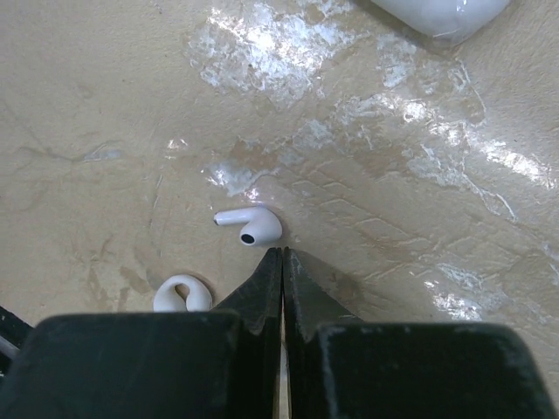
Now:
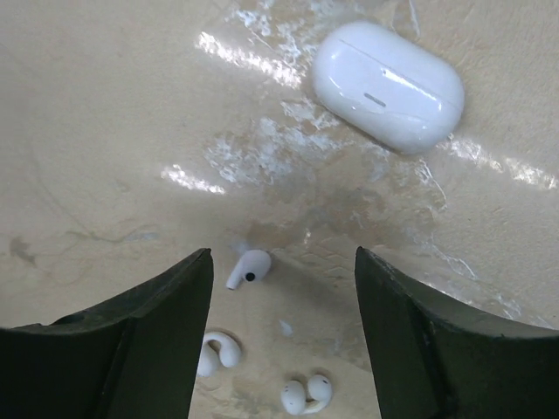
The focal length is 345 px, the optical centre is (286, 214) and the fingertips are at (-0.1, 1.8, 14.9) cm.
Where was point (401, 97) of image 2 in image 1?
out of view
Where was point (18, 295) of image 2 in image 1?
out of view
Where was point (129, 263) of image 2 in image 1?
[89, 187]
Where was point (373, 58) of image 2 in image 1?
out of view
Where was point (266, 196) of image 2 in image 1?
[255, 105]
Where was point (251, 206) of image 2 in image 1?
[236, 117]
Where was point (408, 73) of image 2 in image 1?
out of view
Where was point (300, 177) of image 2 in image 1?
[298, 81]
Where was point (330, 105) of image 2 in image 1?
out of view
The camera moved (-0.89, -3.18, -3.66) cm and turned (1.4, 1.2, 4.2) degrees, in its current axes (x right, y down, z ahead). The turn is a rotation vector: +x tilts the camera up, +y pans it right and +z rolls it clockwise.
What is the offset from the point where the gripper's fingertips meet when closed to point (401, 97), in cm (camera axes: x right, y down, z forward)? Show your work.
Same point in image 1: out of view, so can't triangulate
Depth by eye ~ 13.7 cm
Right of the camera = (x - centre x) * depth / focal length = (401 - 286) * 13.7 / 345 = 4.6 cm
Down from the camera = (y - centre y) * depth / focal length = (97 - 214) * 13.7 / 345 = -4.6 cm
Offset = (right, down, depth) - fingertips = (4.6, -4.6, 13.7) - (-0.1, 1.8, 14.9) = (4.7, -6.4, -1.2) cm
Between the fingers? no
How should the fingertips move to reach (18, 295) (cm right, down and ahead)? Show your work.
Same point in image 1: out of view, so can't triangulate
Depth by eye ~ 23.3 cm
Right of the camera ~ -18.4 cm
Down from the camera ~ 5.5 cm
Offset = (right, down, depth) - fingertips = (-18.4, 5.5, 23.3) - (-0.1, 1.8, 14.9) = (-18.3, 3.7, 8.4) cm
Between the fingers? no
